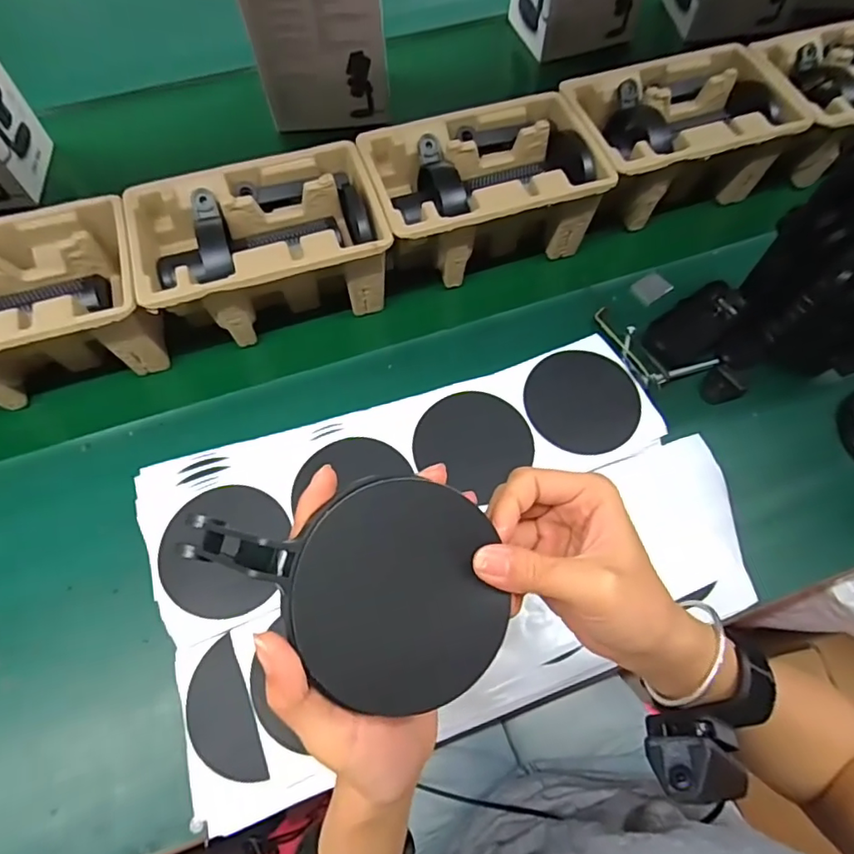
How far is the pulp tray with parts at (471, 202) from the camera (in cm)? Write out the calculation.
Opposite edges: (385, 215), (607, 156)
Physical size ≈ 24.3 cm
Size in pixels = √((607 - 385)² + (215 - 156)²) = 230 px
Focal length ≈ 540 px
Depth = focal length × physical size / size in pixels = 540 × 24.3 / 230 = 57.1 cm
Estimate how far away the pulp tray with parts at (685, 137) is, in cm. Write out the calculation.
Opposite edges: (559, 88), (812, 123)
Physical size ≈ 28.6 cm
Size in pixels = √((812 - 559)² + (123 - 88)²) = 255 px
Depth = focal length × physical size / size in pixels = 540 × 28.6 / 255 = 60.6 cm
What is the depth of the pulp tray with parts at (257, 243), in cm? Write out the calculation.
Opposite edges: (134, 290), (392, 233)
Physical size ≈ 26.4 cm
Size in pixels = √((392 - 134)² + (290 - 233)²) = 264 px
Depth = focal length × physical size / size in pixels = 540 × 26.4 / 264 = 54.0 cm
